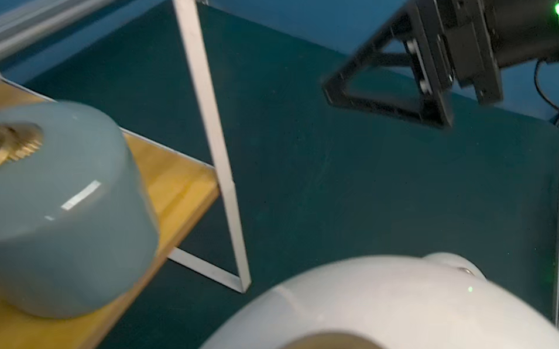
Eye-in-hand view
**Question:** How far away from the viewer does the surface at (221, 164) sit in mm? Digits only.
**Answer:** 272

**Question:** How far away from the viewer does the surface at (51, 80) sit in mm? Digits only.
**Answer:** 586

**Question:** How far away from the viewer does the surface at (53, 206) sit in mm? Digits only.
**Answer:** 181

**Question:** How far away from the viewer does the surface at (327, 51) sit in mm? Digits only.
**Answer:** 627

**Question:** How far away from the viewer does the surface at (506, 145) sit in mm? Digits only.
**Answer:** 496

**Question:** How far away from the viewer does the surface at (48, 244) sit in mm? Digits only.
**Answer:** 185

